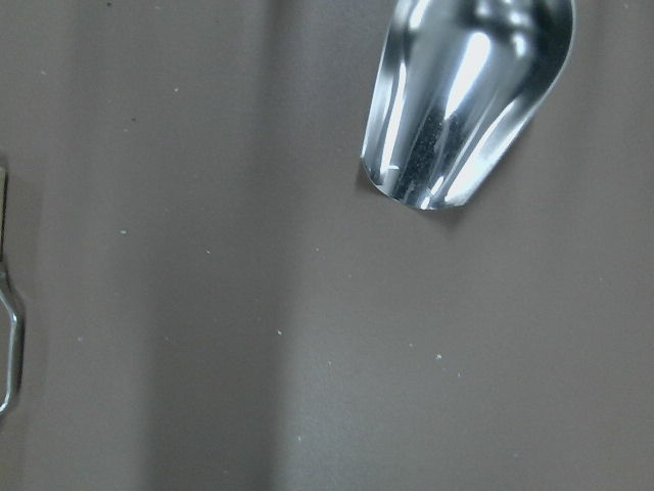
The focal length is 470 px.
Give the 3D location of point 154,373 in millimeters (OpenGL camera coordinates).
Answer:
(-110, -82, -300)

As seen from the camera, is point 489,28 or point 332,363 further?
point 332,363

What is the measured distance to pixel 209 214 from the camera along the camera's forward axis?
29.6 centimetres

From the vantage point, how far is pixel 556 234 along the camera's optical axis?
0.291 meters

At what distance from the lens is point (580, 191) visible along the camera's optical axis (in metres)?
0.289

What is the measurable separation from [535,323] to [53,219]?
309 mm

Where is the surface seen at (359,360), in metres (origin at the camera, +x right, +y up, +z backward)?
(0.019, -0.073, -0.296)

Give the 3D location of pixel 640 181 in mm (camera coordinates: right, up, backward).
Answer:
(191, 38, -288)

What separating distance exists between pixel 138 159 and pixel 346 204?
5.25 inches

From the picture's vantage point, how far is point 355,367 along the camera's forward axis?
29.6 centimetres

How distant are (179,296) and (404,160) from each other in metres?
0.162

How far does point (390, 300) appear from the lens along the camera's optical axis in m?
0.295

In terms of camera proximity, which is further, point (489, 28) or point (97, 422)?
point (97, 422)

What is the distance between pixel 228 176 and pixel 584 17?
0.779 ft

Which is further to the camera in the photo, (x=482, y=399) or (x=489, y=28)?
(x=482, y=399)

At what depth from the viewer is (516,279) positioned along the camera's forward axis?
0.959 ft

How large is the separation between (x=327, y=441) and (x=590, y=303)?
0.185 metres

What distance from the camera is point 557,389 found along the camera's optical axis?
294mm

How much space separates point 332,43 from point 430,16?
0.062 m

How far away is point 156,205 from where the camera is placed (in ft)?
0.972

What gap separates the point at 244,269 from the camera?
0.296 metres
